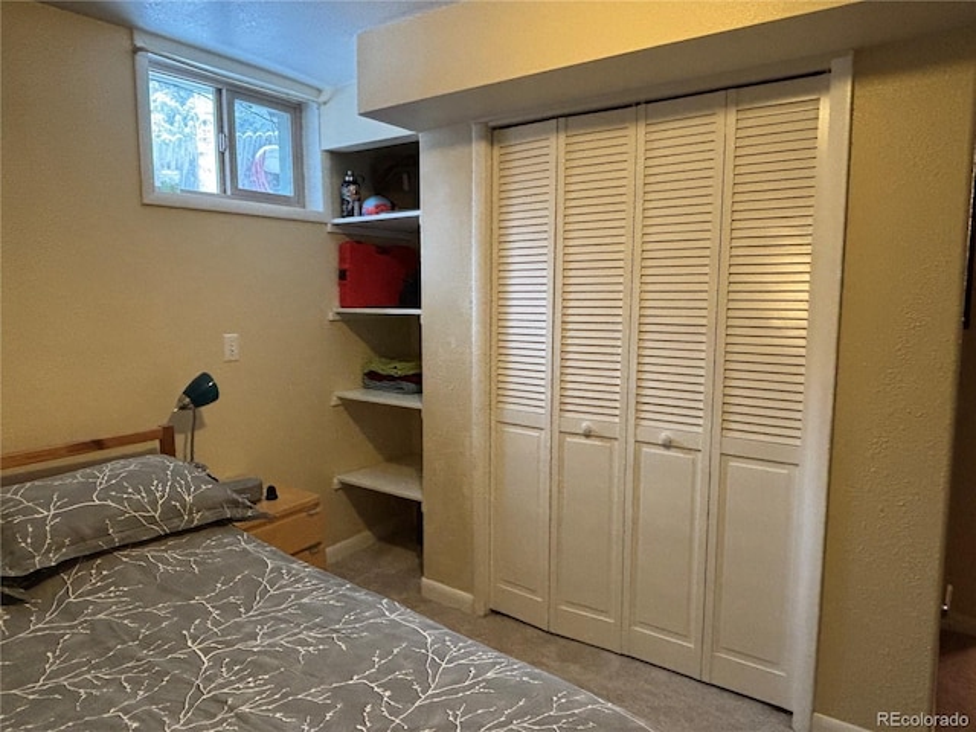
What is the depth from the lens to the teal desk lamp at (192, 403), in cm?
243.9
